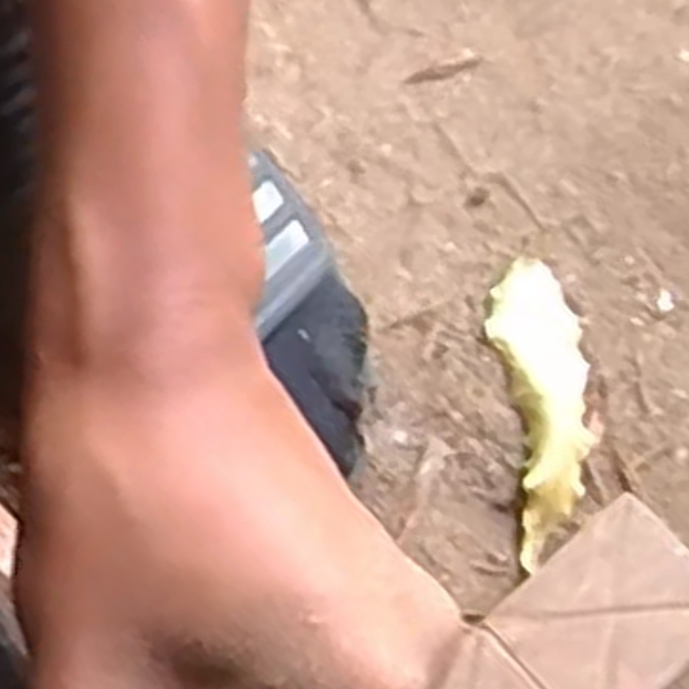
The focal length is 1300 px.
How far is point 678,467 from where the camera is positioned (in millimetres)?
464

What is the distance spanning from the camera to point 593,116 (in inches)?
20.19

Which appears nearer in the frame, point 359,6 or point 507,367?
point 507,367

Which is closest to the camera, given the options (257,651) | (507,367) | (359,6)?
(257,651)

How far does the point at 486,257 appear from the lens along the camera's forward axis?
48.2 cm

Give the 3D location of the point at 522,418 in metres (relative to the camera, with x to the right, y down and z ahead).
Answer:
(0.062, 0.026, 0.460)

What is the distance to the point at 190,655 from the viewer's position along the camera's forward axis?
0.22m

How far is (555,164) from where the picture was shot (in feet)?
1.65

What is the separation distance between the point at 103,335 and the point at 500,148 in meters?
0.30

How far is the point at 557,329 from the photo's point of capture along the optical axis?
0.47 metres

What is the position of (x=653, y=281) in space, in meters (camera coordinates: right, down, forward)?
(0.114, -0.023, 0.489)

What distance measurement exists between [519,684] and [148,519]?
20.7 centimetres

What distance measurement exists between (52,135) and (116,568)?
7.7 cm

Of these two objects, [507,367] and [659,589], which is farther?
[507,367]

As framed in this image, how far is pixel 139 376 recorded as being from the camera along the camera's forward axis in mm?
226

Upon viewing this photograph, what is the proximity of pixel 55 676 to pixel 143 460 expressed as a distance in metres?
0.04

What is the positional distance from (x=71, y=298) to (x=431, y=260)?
10.39 inches

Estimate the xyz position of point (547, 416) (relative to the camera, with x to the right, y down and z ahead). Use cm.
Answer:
(7.1, 2.5, 45.7)

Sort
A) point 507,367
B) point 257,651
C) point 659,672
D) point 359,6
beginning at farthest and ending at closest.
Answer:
point 359,6 > point 507,367 > point 659,672 > point 257,651

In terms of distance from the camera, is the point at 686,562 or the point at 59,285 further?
the point at 686,562

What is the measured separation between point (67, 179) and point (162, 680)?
89 millimetres

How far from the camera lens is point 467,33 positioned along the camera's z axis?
52.2 cm

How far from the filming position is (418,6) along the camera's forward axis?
52.2 cm
